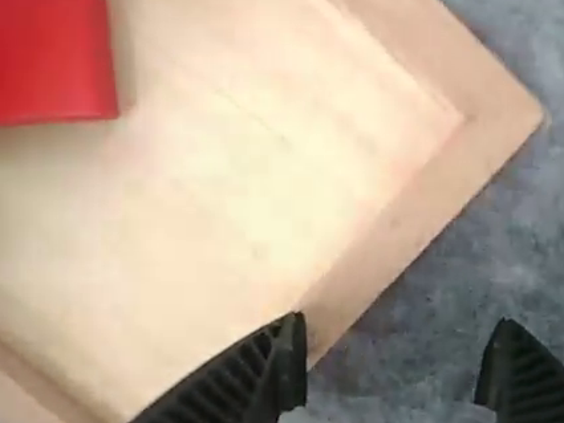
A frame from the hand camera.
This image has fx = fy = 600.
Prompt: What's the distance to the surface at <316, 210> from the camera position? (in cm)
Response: 12.4 centimeters

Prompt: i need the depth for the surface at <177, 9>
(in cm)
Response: 12.2 centimeters

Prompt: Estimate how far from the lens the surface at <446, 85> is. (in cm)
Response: 11.8 centimeters

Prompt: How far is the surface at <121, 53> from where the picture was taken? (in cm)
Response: 12.4 centimeters

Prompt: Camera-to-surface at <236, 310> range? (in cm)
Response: 12.8 centimeters

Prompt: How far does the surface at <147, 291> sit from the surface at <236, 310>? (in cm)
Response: 1.9 centimeters

